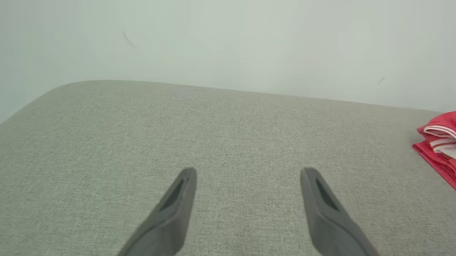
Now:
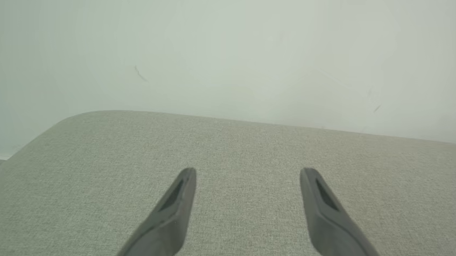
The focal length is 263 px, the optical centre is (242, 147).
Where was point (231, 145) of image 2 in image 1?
[229, 113]
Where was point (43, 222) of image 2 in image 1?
[27, 192]
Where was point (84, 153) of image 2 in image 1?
[72, 121]
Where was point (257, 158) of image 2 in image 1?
[257, 126]
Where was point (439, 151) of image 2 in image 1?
hidden
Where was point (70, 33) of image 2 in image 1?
out of view
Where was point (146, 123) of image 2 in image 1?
[138, 92]
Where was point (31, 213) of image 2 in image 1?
[14, 182]
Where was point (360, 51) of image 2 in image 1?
[366, 16]
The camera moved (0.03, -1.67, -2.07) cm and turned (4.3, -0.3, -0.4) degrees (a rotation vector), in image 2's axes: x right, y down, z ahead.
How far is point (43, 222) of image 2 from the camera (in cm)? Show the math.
Match in image 1: (27, 192)
Lens distortion: too large to triangulate
Estimated depth ≈ 24.6 cm
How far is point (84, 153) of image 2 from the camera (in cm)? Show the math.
Match in image 1: (72, 121)
Lens distortion: small
Corrected for the turn = (72, 121) rotated by (-4.3, 0.3, 0.4) degrees = (75, 140)
Parallax in y = 140 - 153 = -13 px
Pixels from centre = 140 - 147 = -7 px
Depth = (focal length * move down - pixels from centre * move ahead) / parallax = (263 * (-1.67) - (-7) * (-2.07)) / (-13) = (-439.21 - 14.49) / (-13) = -453.7 / (-13) = 34.9 cm
